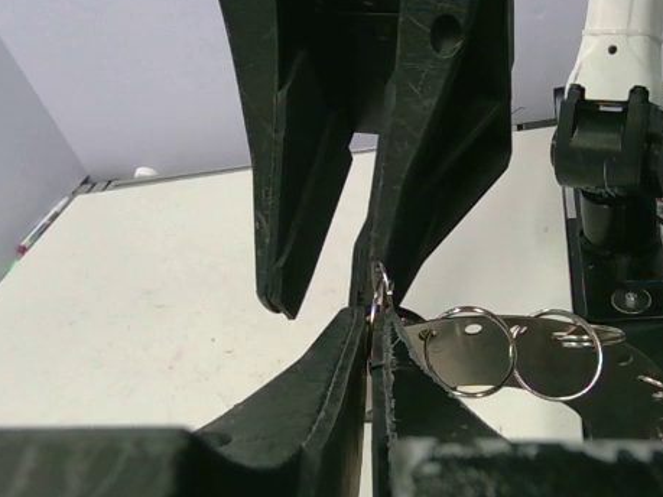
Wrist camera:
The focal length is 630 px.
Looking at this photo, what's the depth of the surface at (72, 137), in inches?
40.6 in
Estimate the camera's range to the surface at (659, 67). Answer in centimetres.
43.6 cm
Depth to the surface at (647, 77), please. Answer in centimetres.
43.1 cm
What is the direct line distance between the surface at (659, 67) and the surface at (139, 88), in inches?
28.6 in
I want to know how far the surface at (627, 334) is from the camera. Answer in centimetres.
46.6 cm
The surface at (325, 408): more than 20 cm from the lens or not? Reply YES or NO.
NO
